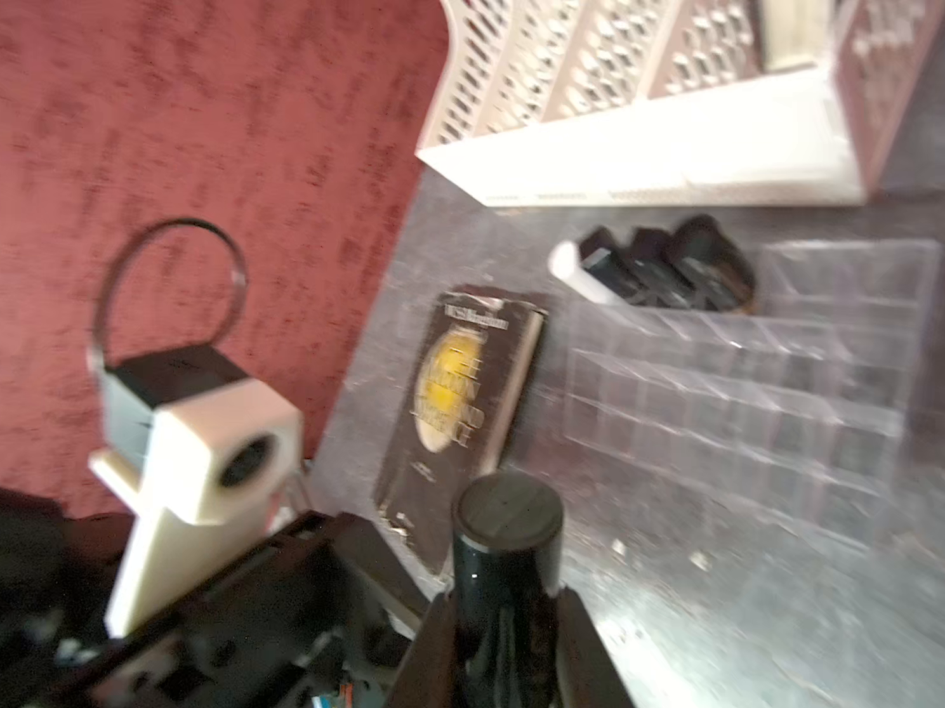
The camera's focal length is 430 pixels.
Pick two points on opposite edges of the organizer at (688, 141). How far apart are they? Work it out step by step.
Real size ≈ 33.7 cm
Opposite edges: (432, 102), (907, 102)
Apparent size = 907 − 432 = 475 px
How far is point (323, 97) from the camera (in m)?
0.547
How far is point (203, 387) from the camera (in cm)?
12.4
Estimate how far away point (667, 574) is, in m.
0.236
